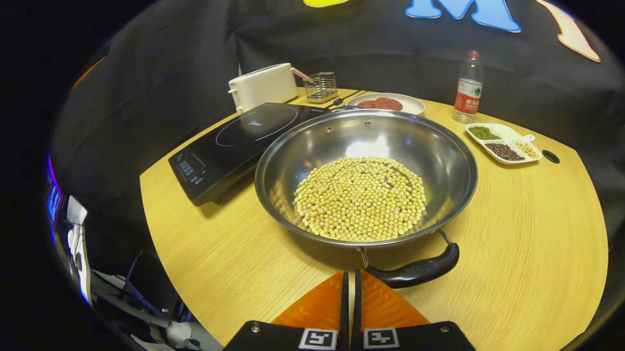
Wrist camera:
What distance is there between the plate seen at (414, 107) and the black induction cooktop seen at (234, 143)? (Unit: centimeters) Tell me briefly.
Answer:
Just about 45.9cm.
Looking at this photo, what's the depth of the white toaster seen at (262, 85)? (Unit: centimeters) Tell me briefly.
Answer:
Roughly 58.5cm from the viewpoint.
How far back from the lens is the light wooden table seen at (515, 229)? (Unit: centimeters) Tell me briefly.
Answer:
About 15.9cm.
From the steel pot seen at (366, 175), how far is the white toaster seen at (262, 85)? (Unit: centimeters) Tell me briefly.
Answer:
Approximately 50.0cm.
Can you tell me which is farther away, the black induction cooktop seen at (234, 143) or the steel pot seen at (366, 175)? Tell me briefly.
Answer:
Farther: the black induction cooktop
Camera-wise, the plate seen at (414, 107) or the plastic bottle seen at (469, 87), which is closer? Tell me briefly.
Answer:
Going with the plastic bottle.
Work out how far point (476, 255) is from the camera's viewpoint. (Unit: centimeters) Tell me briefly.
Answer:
Approximately 15.8cm.
